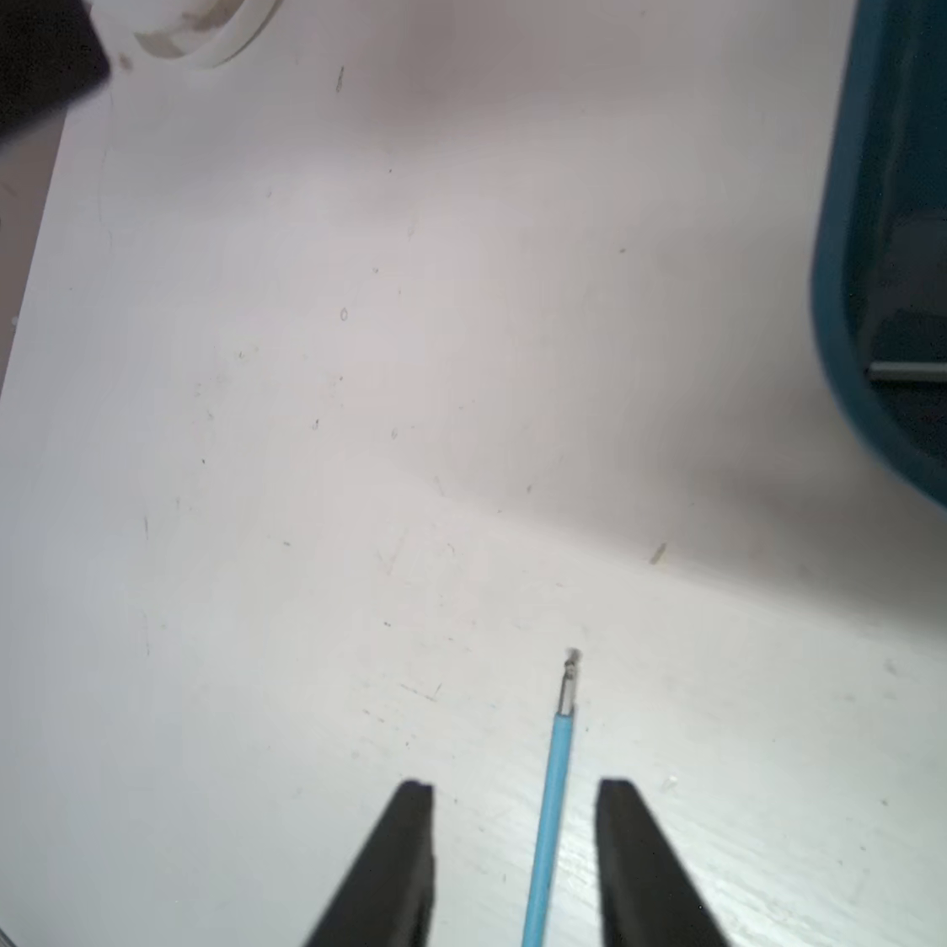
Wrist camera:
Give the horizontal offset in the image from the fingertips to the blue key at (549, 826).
That's 14mm right.
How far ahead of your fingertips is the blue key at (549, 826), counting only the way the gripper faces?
Estimated 60mm.
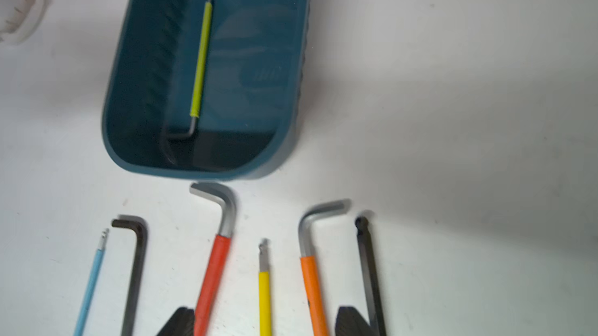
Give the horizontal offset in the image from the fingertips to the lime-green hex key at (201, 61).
That's 64mm left.
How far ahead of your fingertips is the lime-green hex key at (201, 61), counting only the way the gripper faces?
Estimated 230mm.
